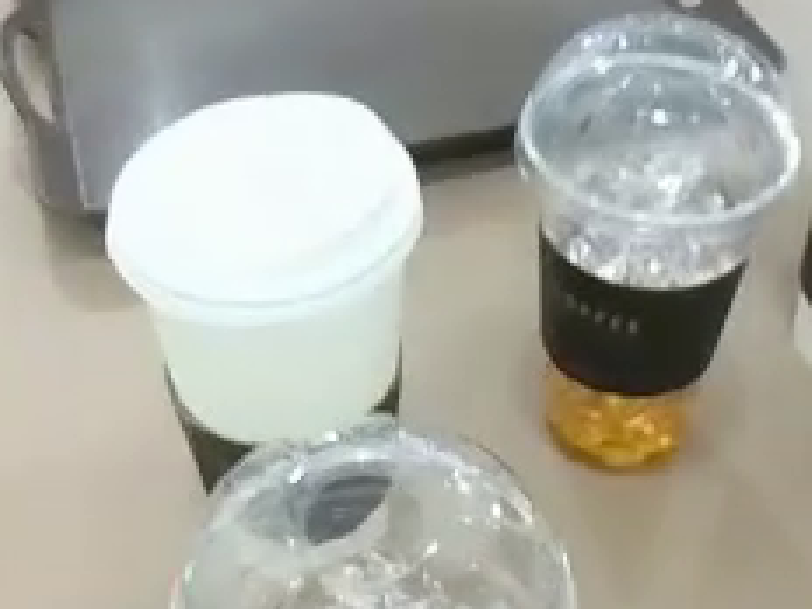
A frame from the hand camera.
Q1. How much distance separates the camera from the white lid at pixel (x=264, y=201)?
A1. 33.5 cm

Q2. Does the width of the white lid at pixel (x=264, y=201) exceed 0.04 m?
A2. yes

